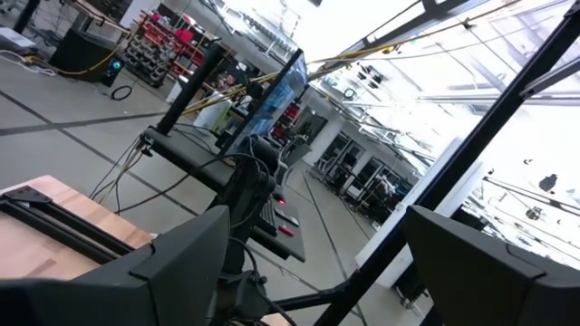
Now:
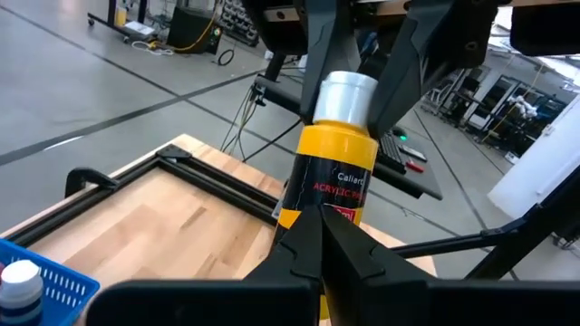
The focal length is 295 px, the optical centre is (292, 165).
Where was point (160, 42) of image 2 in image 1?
[41, 59]
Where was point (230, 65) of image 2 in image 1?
[125, 101]
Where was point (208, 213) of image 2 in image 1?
[57, 266]
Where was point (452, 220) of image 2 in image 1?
[324, 280]
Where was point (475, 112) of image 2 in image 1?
[352, 184]
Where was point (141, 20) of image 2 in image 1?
[20, 29]
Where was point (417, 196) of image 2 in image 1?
[285, 258]
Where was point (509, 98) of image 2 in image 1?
[377, 176]
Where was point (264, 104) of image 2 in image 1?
[150, 155]
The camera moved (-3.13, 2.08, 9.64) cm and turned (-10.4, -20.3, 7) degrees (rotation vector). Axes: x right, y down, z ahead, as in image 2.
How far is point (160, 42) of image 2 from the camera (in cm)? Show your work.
Same point in image 1: (41, 59)
Lens distortion: small
Corrected for the turn = (41, 59) rotated by (10.4, 20.3, -7) degrees = (163, 45)
Disparity in x = 163 - 160 = 3 px, too small to triangulate
Depth ≈ 399.3 cm
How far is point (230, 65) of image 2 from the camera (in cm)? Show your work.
Same point in image 1: (125, 101)
Lens distortion: small
Corrected for the turn = (125, 101) rotated by (10.4, 20.3, -7) degrees = (231, 67)
Disparity in y = 67 - 65 = 2 px, too small to triangulate
Depth ≈ 454.2 cm
